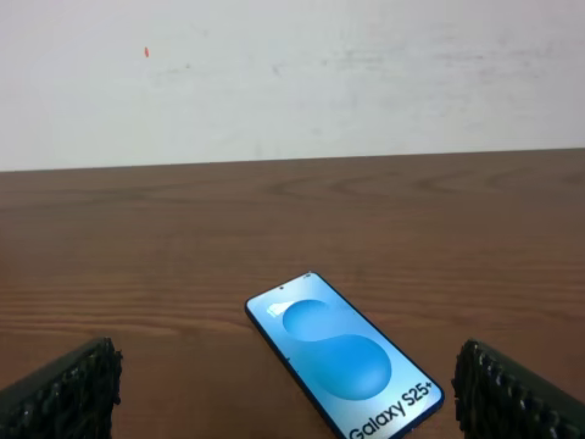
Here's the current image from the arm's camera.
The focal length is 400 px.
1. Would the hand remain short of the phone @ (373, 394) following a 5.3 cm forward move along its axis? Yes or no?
Yes.
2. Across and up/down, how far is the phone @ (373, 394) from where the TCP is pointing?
Right by 5.6 cm and down by 14.7 cm.
